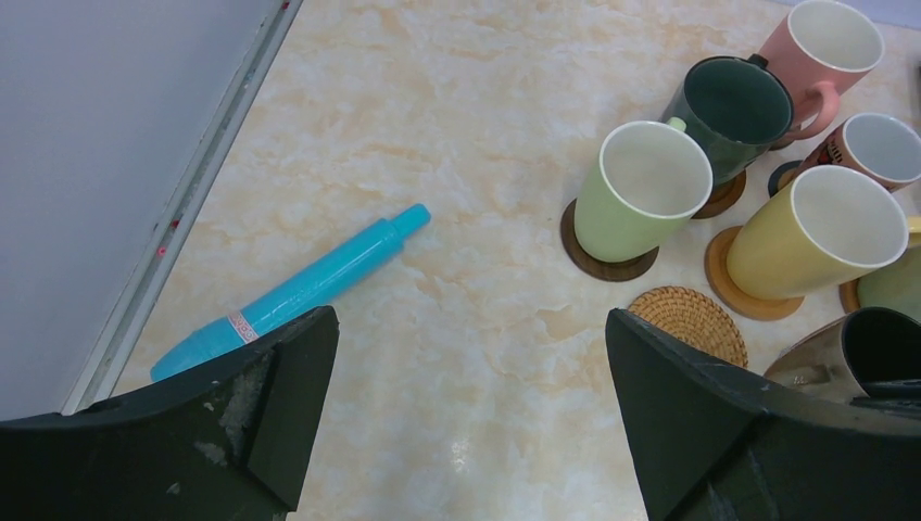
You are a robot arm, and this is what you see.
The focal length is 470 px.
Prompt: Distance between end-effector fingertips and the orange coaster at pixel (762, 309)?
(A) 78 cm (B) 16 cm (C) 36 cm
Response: C

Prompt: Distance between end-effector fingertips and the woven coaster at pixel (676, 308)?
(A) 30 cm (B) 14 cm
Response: A

